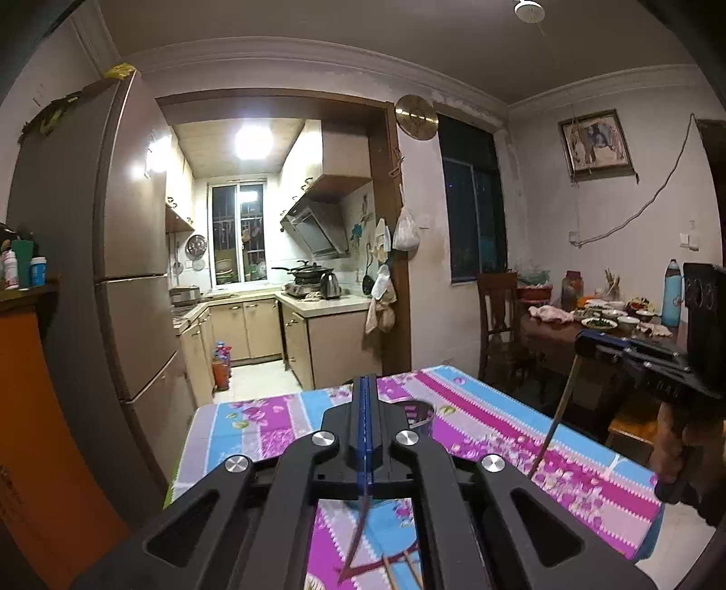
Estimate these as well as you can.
Operator: When you look at this photo, can you tell me which of the two, the point at x=265, y=253 or the point at x=488, y=213, is positioned farther away from the camera that took it?
A: the point at x=488, y=213 B: the point at x=265, y=253
Robot: B
Operator: Measure the straight-line distance from the point at x=246, y=203 to the point at x=533, y=162.
A: 1.64 metres B: 3.34 metres
Robot: B
Operator: Find the difference in distance from the camera, the point at x=246, y=203 versus the point at x=379, y=363.
A: 2.69 metres B: 1.25 metres
Robot: B
Operator: Distance of the point at x=302, y=315 from the lens?
A: 1.78 metres B: 0.42 metres C: 0.86 metres
Robot: A
Operator: How much distance lies between the point at x=325, y=169 and the point at x=488, y=213, point to point?
A: 0.66 metres B: 1.39 metres C: 0.96 metres
Robot: B
Operator: how far is the point at x=302, y=315 from the point at x=265, y=253 in real life
A: 2.06 metres B: 1.41 metres
Robot: A
Operator: Range to the point at x=533, y=162?
A: 1.88 metres B: 0.87 metres
Robot: A
